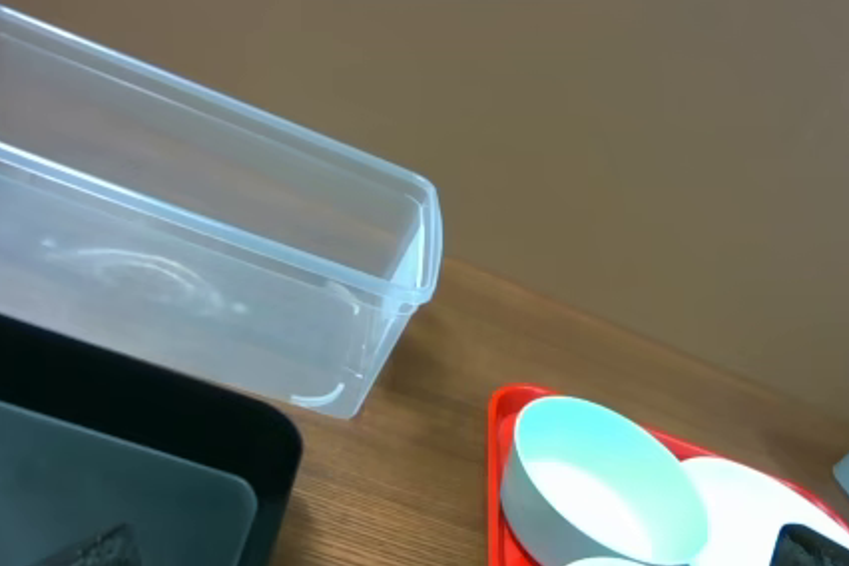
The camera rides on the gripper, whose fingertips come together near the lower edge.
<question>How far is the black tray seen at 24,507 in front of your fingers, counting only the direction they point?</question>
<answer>12.1cm</answer>
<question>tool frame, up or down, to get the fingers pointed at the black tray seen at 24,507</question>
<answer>down</answer>
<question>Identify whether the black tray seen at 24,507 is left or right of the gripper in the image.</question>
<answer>left</answer>
